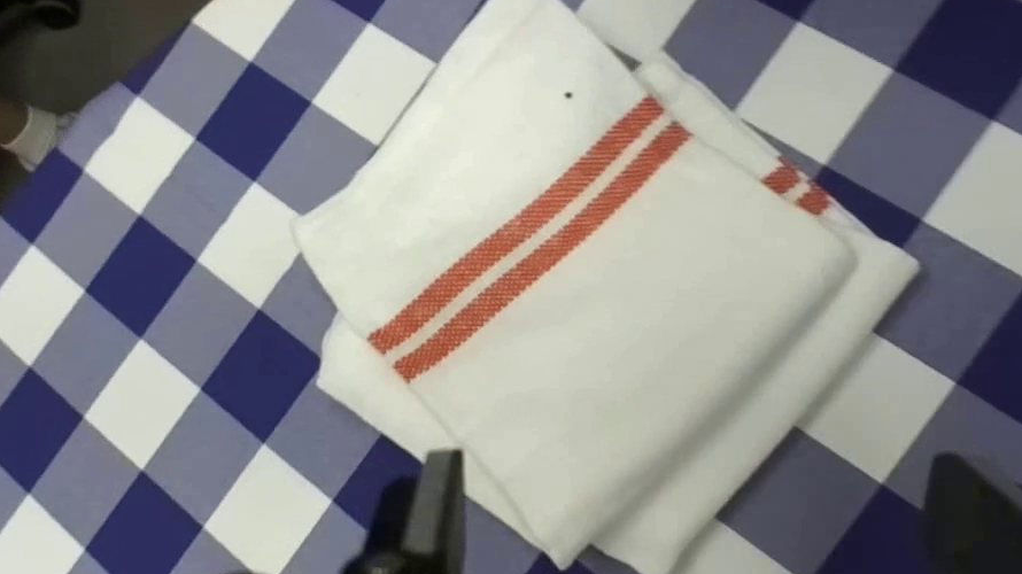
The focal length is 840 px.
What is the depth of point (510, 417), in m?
0.331
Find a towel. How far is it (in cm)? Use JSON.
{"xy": [574, 277], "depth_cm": 33.2}
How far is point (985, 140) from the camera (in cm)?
30.5
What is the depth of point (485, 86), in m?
0.354
